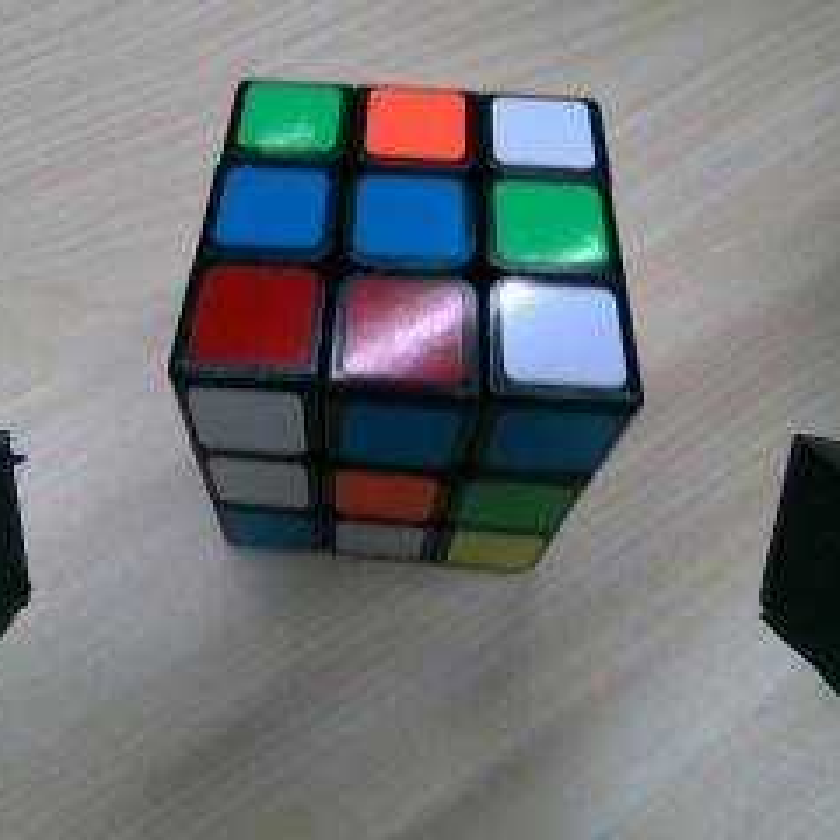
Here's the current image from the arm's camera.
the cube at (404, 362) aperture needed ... 6 centimeters
